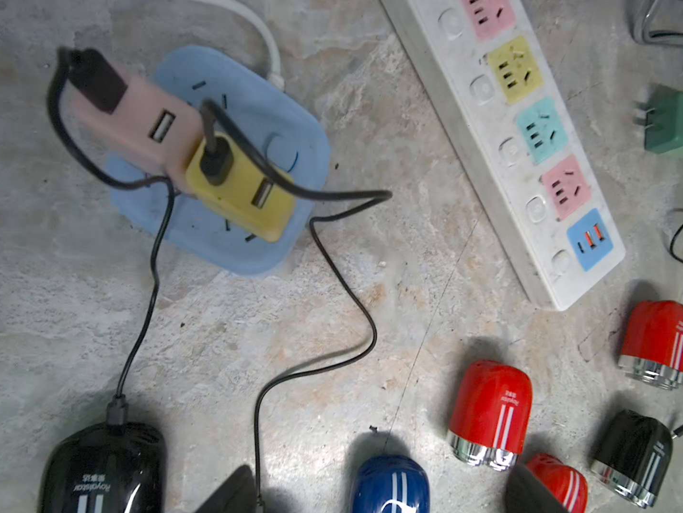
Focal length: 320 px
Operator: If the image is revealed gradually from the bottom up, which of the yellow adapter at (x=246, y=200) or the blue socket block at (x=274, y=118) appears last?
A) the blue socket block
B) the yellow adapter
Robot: A
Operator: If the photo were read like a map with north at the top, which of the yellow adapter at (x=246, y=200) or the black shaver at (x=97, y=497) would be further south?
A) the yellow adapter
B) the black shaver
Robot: B
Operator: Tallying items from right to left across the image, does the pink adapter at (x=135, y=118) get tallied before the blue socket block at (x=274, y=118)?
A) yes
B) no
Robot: B
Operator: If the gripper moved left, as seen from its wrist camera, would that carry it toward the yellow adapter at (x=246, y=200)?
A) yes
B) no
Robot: A
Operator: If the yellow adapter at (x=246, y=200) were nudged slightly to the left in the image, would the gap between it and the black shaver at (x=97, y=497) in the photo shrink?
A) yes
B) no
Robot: A
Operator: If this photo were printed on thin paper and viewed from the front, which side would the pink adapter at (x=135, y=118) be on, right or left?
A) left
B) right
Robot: A
